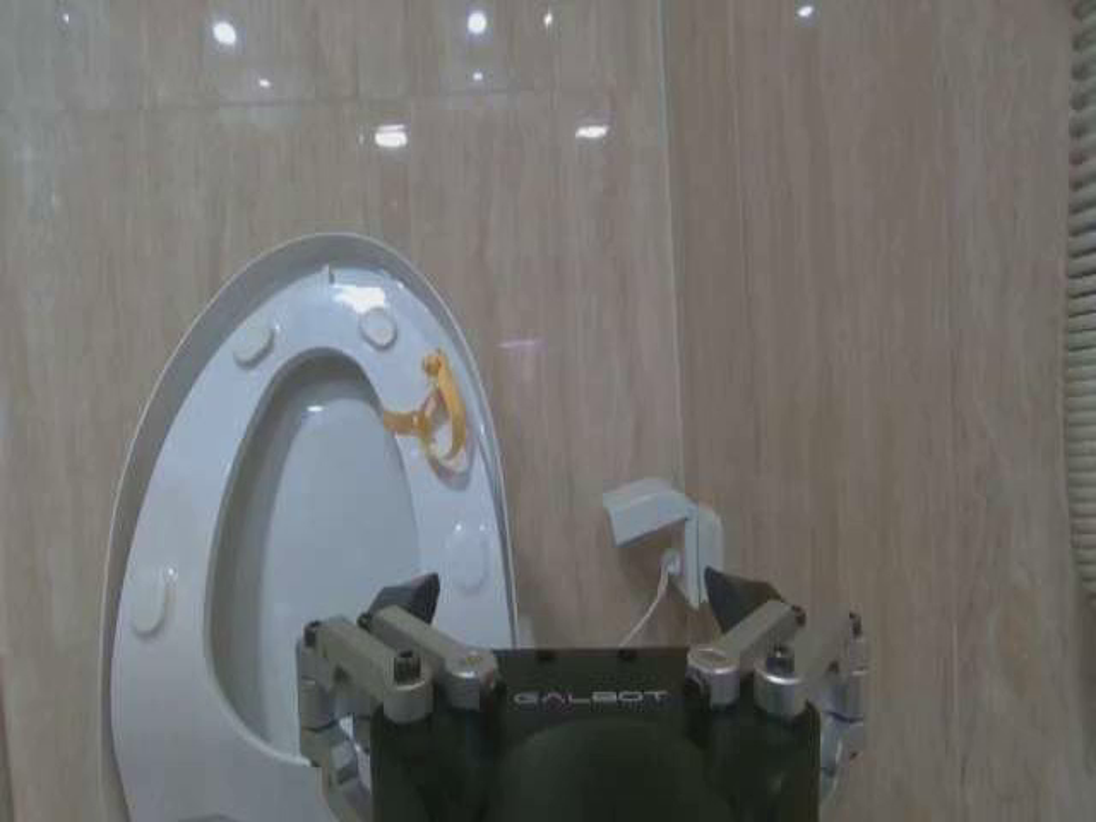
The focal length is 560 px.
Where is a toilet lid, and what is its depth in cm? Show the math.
Pixel: (279, 500)
Edges: (112, 532), (506, 522)
Apparent span = sqrt((506 - 112)^2 + (532 - 522)^2) = 394 px
True span ≈ 36.5 cm
Depth = focal length * true span / apparent span = 560 * 36.5 / 394 = 51.9 cm
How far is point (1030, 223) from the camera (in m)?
0.307
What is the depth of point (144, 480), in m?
0.531
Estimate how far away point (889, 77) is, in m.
0.405
